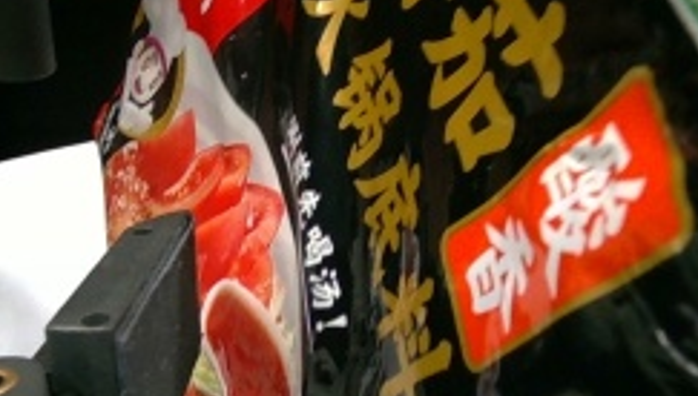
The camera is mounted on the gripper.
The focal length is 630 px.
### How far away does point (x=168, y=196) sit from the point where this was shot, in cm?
15.6

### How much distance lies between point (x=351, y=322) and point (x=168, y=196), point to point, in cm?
7.7

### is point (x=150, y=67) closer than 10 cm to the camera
No

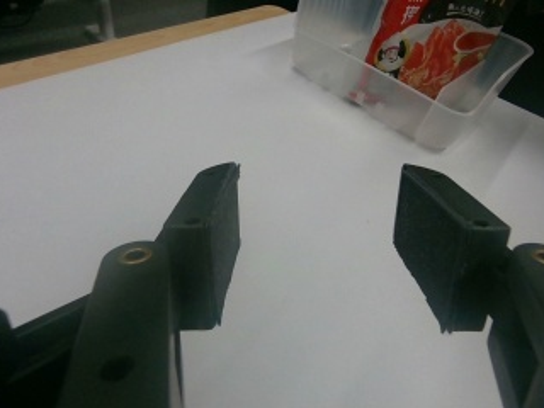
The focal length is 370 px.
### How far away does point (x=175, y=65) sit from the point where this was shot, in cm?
41.7

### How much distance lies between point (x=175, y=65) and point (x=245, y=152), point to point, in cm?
16.1

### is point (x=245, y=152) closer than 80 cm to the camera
Yes

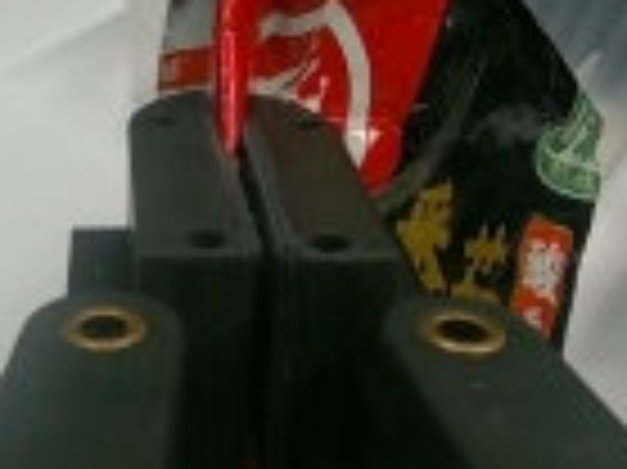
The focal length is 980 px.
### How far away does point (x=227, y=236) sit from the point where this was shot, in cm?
8.8

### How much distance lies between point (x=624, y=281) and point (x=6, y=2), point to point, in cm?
34.8

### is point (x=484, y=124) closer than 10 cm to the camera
No

